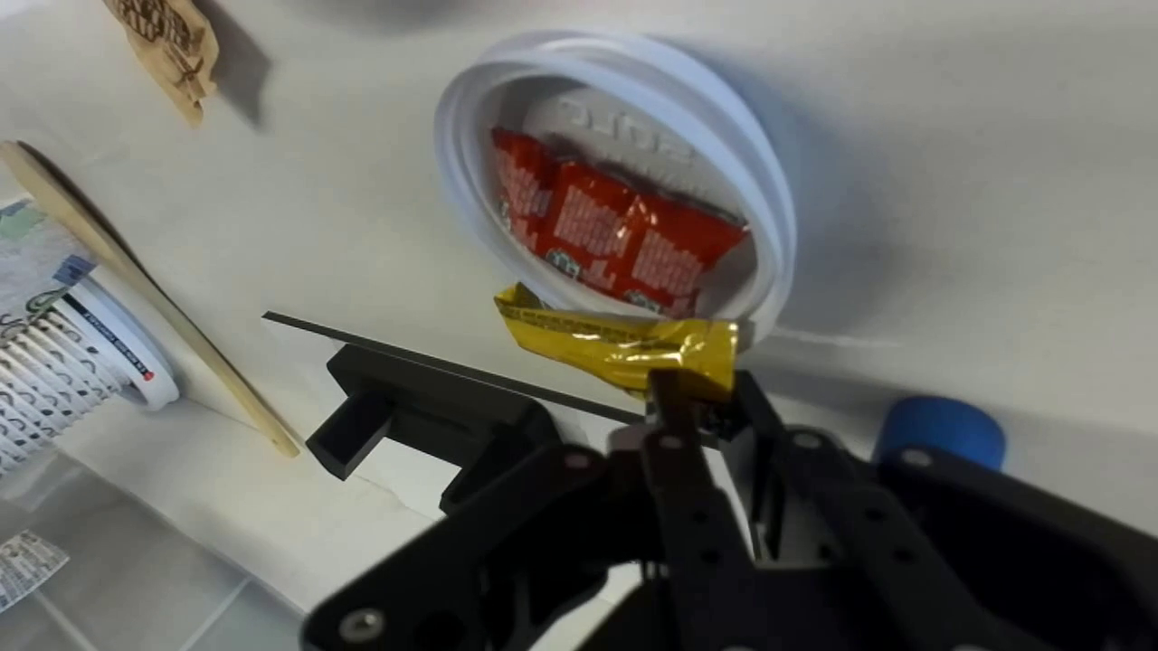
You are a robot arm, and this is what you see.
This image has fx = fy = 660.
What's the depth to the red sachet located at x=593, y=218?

About 16.4cm.

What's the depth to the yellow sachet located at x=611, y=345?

About 16.8cm.

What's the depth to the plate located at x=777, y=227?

About 14.2cm.

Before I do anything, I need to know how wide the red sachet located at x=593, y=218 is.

About 2.3cm.

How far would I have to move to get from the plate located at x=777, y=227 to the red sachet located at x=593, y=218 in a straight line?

About 4.5cm.

